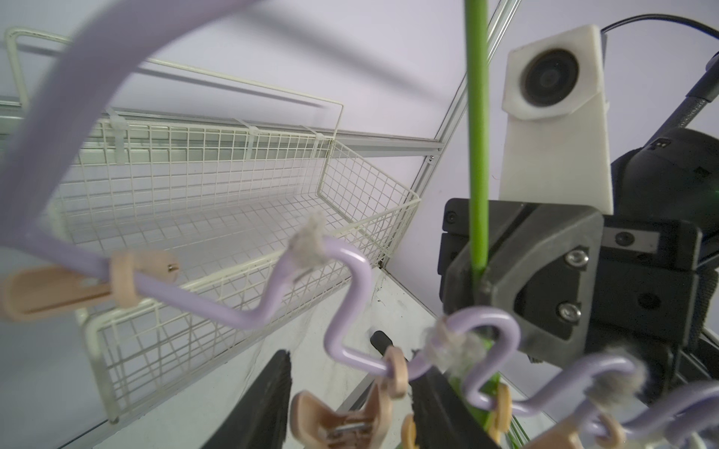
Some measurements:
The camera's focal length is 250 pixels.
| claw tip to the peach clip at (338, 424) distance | 19 mm. |
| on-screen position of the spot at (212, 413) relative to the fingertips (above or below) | Below. |
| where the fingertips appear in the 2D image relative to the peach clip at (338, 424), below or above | Above. |
